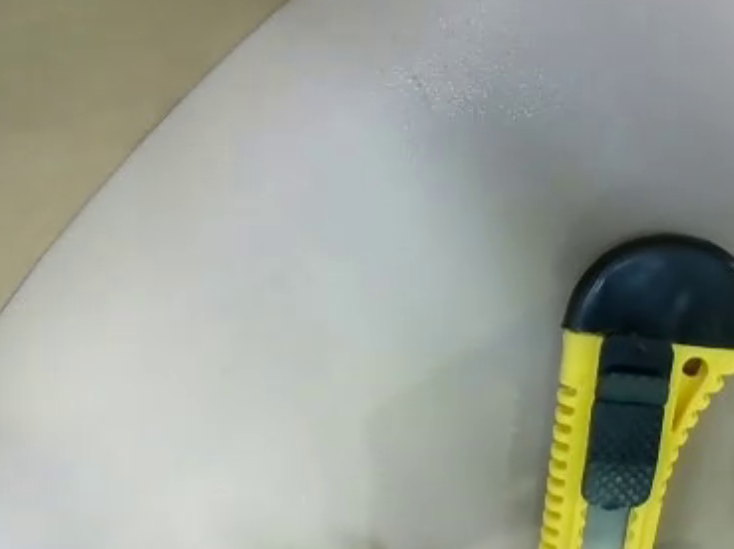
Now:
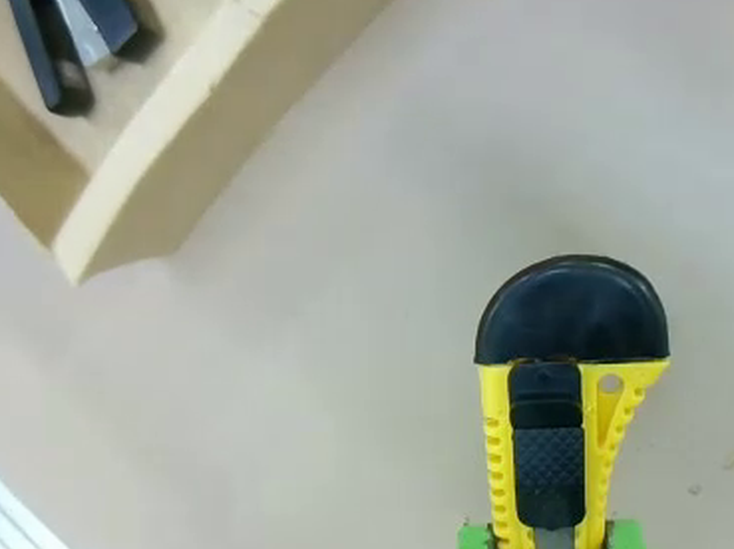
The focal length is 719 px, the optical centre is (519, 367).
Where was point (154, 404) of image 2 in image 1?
out of view
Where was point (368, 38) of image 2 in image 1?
[187, 121]
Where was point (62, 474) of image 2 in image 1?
out of view
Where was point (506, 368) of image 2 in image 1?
moved
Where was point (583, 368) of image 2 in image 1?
moved
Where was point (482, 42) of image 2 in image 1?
[399, 156]
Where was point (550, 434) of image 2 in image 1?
moved
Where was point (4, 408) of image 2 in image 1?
out of view
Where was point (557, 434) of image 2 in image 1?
moved
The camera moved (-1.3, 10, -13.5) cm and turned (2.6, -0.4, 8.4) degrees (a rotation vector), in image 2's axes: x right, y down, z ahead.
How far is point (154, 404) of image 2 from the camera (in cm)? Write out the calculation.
Same point in image 1: out of view, so can't triangulate
Estimated depth ≈ 30.9 cm
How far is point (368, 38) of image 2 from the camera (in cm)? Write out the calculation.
Same point in image 1: (187, 121)
Lens distortion: too large to triangulate
Estimated depth ≈ 26.9 cm
